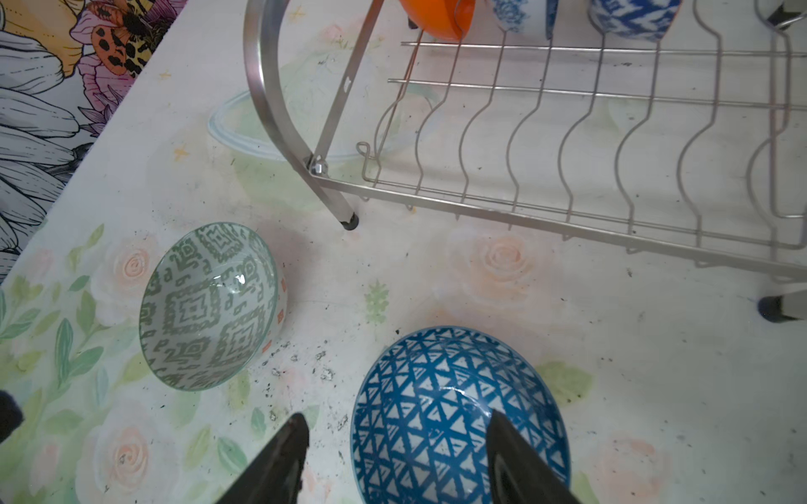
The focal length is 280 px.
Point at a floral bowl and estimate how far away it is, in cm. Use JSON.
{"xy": [214, 298], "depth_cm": 25.8}
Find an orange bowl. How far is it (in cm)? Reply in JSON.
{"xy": [449, 32], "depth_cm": 21.2}
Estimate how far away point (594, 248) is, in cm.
21.7
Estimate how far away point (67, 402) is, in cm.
28.4
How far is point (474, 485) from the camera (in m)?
0.168
